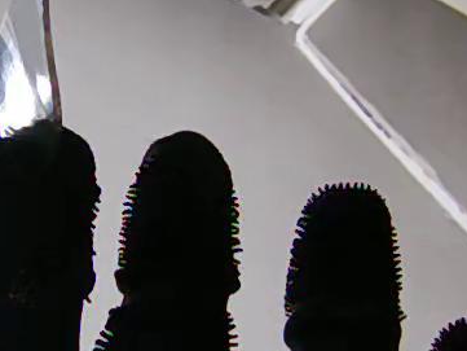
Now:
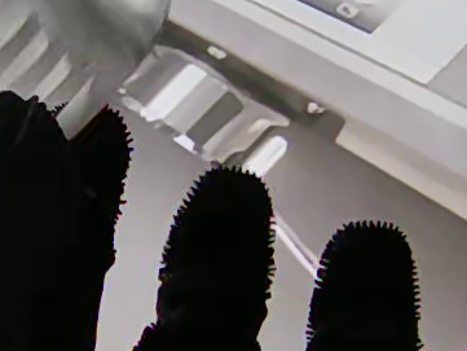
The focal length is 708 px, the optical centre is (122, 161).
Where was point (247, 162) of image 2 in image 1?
[296, 7]
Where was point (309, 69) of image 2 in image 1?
out of view
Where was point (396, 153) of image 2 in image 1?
out of view
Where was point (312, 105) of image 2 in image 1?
out of view
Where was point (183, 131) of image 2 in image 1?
out of view
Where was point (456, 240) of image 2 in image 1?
out of view
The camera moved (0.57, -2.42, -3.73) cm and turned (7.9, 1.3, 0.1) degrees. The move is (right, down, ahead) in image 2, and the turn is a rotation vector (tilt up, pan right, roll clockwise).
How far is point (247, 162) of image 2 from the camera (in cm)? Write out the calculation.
Same point in image 1: (296, 7)
Lens distortion: small
With the camera's turn undone = (296, 7) rotated by (-7.9, -1.3, -0.1) degrees = (276, 107)
Shift in y = 107 − 162 = -55 px
Pixels from centre = 107 − 161 = -54 px
Depth = (focal length × move down − pixels from centre × move ahead) ÷ shift = (708 × (-2.42) − (-54) × (-3.73)) ÷ (-55) = (-1713.36 − 201.42) ÷ (-55) = -1914.78 ÷ (-55) = 34.8 cm
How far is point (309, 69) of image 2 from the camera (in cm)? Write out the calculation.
Same point in image 1: out of view, so can't triangulate
Depth by eye ≈ 36.3 cm
